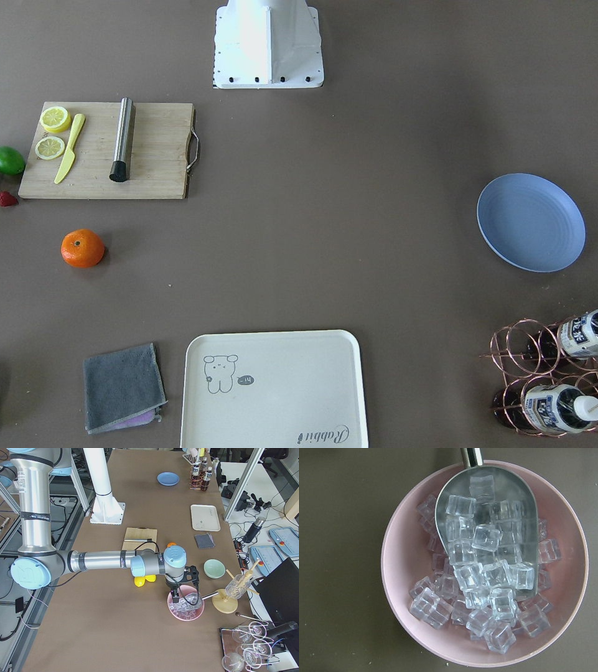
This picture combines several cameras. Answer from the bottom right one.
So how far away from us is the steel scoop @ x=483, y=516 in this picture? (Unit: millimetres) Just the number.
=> 281
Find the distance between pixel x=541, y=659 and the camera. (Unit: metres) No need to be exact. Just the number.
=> 0.35
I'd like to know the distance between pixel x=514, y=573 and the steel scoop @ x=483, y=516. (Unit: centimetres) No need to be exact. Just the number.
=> 7
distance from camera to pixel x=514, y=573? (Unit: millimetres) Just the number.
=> 268
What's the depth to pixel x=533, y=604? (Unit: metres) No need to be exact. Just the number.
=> 0.29
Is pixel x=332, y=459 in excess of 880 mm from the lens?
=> nope
